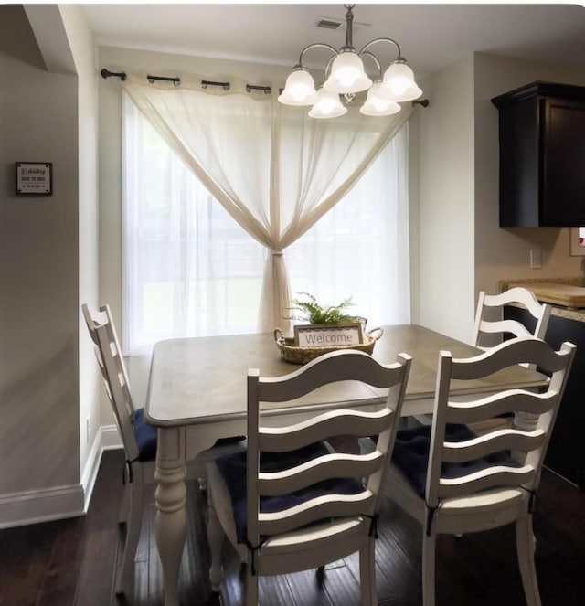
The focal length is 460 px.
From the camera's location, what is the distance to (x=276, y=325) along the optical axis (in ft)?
9.76

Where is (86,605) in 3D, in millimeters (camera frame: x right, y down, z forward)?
(-718, 1054, 1612)

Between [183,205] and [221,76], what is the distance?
0.84 metres

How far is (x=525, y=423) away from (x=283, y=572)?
3.32 ft

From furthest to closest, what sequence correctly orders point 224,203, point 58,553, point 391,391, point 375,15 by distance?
point 224,203, point 375,15, point 58,553, point 391,391

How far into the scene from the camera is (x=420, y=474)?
151 cm

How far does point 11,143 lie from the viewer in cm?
200

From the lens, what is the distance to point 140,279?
9.32ft

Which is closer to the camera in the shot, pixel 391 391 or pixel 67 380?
pixel 391 391

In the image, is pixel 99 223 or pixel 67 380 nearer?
pixel 67 380

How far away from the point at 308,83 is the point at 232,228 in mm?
1247

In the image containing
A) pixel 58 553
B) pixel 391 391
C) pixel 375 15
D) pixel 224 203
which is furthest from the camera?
pixel 224 203

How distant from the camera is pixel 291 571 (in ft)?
4.20

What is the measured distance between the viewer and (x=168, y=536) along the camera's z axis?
1.40m

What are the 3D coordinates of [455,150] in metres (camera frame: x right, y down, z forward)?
(1.06, -0.99, 3.01)

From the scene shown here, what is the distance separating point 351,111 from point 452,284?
134cm

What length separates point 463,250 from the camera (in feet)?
9.76

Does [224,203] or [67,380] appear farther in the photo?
[224,203]

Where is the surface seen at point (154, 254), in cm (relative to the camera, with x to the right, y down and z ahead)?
(-85, -30, 285)

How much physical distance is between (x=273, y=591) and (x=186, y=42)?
2.80 m

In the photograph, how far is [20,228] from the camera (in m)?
2.03

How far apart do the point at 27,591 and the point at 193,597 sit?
23.9 inches

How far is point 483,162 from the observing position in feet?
9.48
